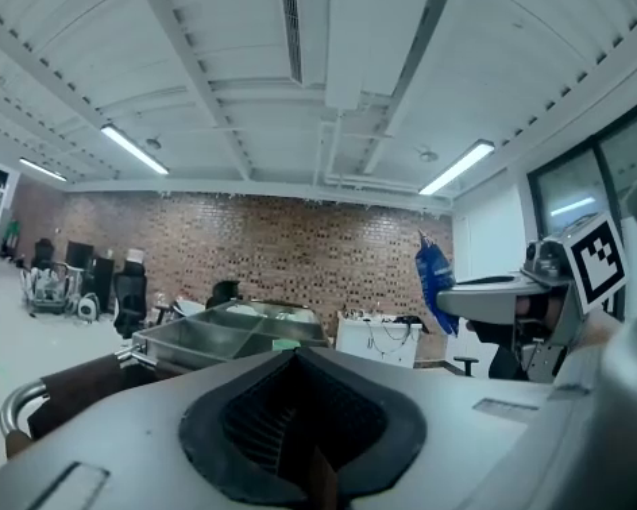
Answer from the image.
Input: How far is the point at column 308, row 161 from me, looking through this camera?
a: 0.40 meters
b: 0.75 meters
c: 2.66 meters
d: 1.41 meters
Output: c
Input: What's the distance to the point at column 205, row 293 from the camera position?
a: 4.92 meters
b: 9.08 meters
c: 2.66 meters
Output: c
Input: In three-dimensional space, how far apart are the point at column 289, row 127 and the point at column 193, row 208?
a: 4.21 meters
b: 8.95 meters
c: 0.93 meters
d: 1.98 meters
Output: d
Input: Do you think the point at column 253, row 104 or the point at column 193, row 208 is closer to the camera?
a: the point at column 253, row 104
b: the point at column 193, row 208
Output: a
